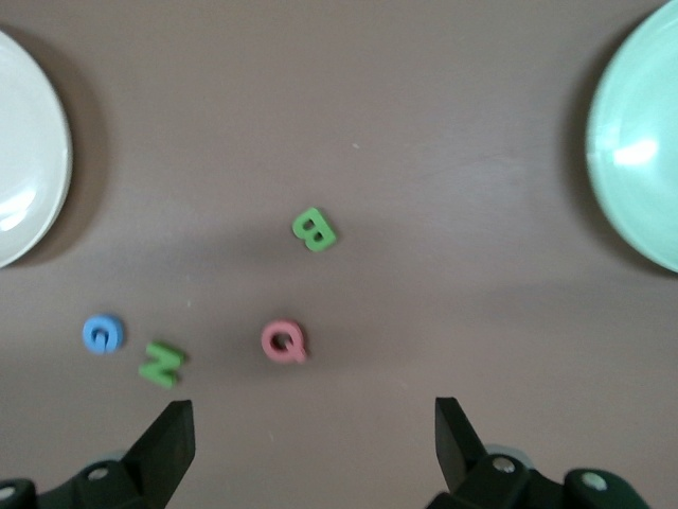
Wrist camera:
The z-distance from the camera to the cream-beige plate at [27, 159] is 333mm.
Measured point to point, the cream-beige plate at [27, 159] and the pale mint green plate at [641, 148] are 471mm apart.
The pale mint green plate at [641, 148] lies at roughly 285mm from the camera.
